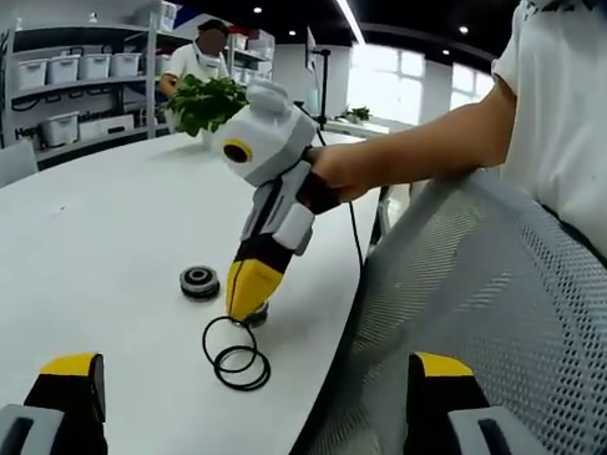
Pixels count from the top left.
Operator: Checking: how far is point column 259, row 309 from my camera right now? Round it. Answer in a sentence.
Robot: That's 23 cm.
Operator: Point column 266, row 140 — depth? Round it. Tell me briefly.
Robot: Looks like 20 cm.
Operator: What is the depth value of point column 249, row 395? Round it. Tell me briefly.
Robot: About 17 cm.
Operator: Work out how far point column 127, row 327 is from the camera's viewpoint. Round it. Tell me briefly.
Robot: Roughly 20 cm from the viewpoint.
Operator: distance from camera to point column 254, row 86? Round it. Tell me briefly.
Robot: 19 cm or so.
